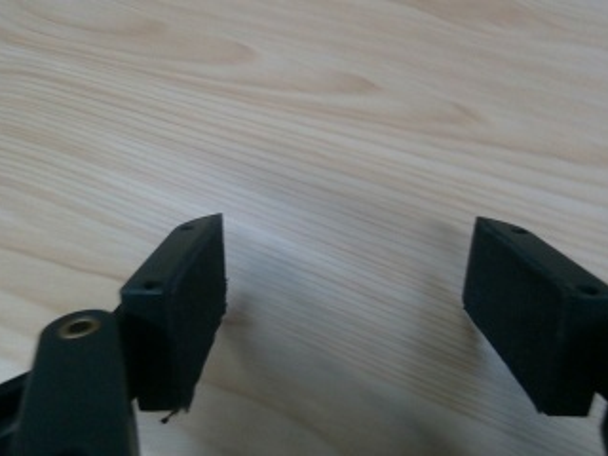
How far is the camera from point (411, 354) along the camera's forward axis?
0.102 m

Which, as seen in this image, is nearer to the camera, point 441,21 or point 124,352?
point 124,352

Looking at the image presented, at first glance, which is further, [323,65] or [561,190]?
[323,65]

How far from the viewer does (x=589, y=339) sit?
65mm

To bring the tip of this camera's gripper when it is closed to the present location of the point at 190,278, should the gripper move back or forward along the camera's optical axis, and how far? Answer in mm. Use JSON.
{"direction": "back", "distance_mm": 41}

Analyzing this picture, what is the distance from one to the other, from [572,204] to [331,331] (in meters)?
0.082

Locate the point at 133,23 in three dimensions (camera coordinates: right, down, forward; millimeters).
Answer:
(-70, -84, 169)

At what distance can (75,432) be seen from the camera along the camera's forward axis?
1.75 inches

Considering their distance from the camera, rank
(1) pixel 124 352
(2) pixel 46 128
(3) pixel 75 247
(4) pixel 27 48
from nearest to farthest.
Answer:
(1) pixel 124 352
(3) pixel 75 247
(2) pixel 46 128
(4) pixel 27 48

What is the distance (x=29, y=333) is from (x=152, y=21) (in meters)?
0.129

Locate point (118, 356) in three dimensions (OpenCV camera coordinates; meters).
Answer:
(-0.025, 0.017, 0.055)

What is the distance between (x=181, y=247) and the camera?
76mm

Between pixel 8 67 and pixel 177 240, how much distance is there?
0.444 ft

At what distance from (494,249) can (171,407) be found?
67 mm

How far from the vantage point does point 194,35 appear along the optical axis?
0.164m

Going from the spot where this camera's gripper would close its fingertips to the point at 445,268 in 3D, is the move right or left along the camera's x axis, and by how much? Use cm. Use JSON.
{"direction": "right", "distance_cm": 3.0}

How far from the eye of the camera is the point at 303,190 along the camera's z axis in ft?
0.415

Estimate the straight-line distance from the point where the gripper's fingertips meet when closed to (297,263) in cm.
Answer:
1.1

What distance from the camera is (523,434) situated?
93mm

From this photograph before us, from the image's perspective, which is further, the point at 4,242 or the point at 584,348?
the point at 4,242

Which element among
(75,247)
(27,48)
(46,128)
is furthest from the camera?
(27,48)

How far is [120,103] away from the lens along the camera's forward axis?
0.147 m

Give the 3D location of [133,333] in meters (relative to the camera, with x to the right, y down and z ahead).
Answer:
(-0.027, 0.016, 0.064)

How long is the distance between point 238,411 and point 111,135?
0.099 m

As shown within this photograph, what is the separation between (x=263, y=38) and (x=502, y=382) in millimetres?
143

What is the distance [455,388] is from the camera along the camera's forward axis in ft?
0.321

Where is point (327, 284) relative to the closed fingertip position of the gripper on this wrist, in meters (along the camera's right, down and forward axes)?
(-0.003, 0.007, -0.001)
